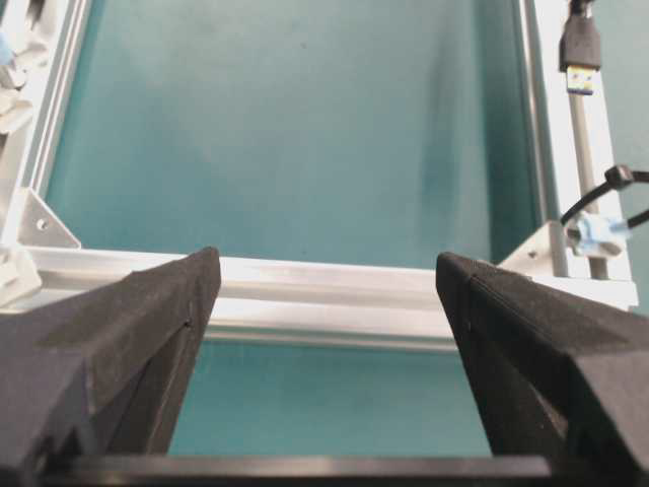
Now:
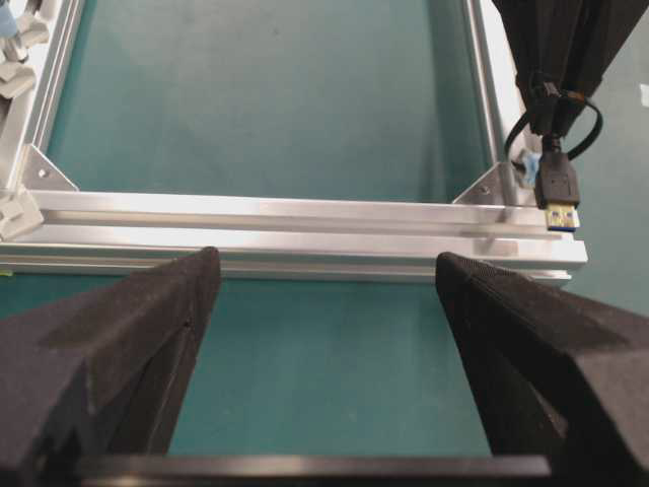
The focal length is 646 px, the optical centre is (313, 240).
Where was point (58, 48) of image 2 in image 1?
[59, 69]
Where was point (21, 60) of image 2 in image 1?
[18, 87]
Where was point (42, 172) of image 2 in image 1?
[40, 223]
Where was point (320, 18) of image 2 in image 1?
[354, 30]
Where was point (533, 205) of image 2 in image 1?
[588, 277]
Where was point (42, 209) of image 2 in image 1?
[40, 271]
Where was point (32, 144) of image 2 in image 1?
[31, 188]
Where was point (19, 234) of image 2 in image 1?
[16, 300]
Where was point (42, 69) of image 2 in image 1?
[41, 97]
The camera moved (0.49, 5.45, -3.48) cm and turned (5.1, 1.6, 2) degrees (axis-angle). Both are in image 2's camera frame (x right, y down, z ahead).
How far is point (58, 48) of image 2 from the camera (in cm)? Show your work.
Same point in image 1: (59, 69)
Lens distortion: small
With the camera's turn undone = (59, 69) rotated by (-5.1, -1.6, -2) degrees = (38, 137)
Parallax in y = 137 - 48 = 89 px
Pixels from centre = 137 - 240 = -103 px
Depth = (focal length · move down - pixels from centre · move ahead) / parallax = (646 · 5.45 - (-103) · (-3.48)) / 89 = (3520.7 - 358.44) / 89 = 3162.26 / 89 = 35.5 cm
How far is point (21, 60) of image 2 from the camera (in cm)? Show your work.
Same point in image 1: (18, 87)
Lens distortion: small
With the camera's turn undone = (18, 87) rotated by (-5.1, -1.6, -2) degrees = (-3, 156)
Parallax in y = 156 - 60 = 96 px
Pixels from centre = 156 - 240 = -84 px
Depth = (focal length · move down - pixels from centre · move ahead) / parallax = (646 · 5.45 - (-84) · (-3.48)) / 96 = (3520.7 - 292.32) / 96 = 3228.38 / 96 = 33.6 cm
